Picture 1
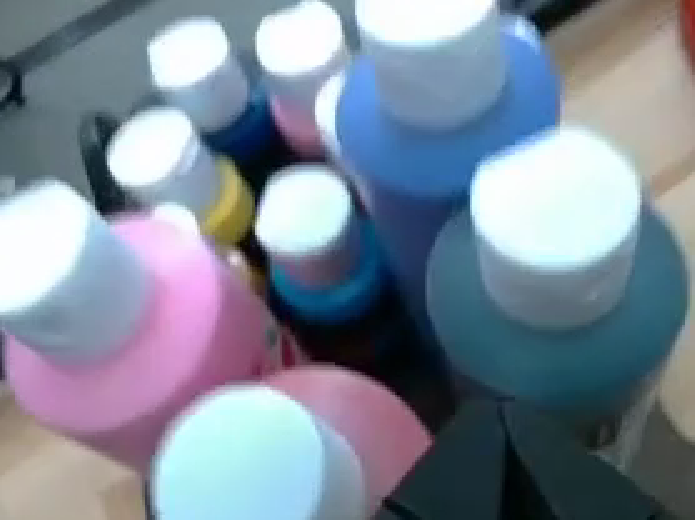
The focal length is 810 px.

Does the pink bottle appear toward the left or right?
left
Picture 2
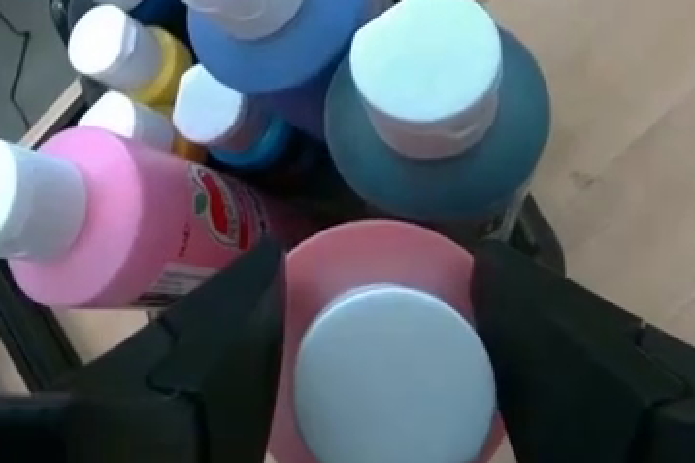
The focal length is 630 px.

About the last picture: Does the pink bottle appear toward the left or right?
left
